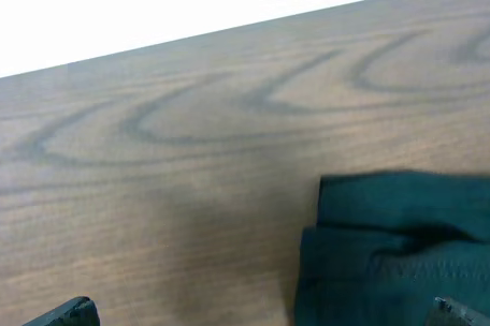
In this picture, the dark fabric seen at (489, 241) is left of the gripper or right? Tell me briefly. To line up with the dark fabric seen at (489, 241), the gripper must shift right.
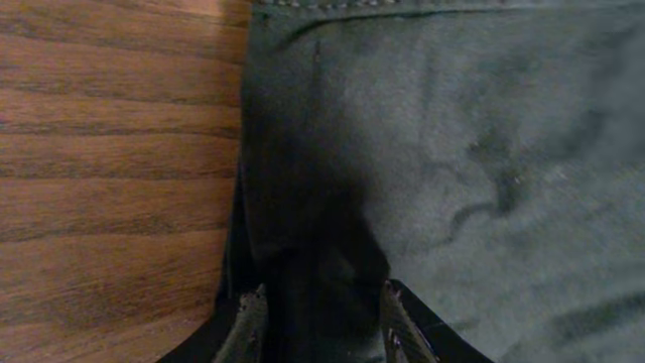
In this picture, the dark fabric seen at (444, 136) is left of the gripper or right? Tell me briefly. To line up with the dark fabric seen at (444, 136), the gripper must shift right.
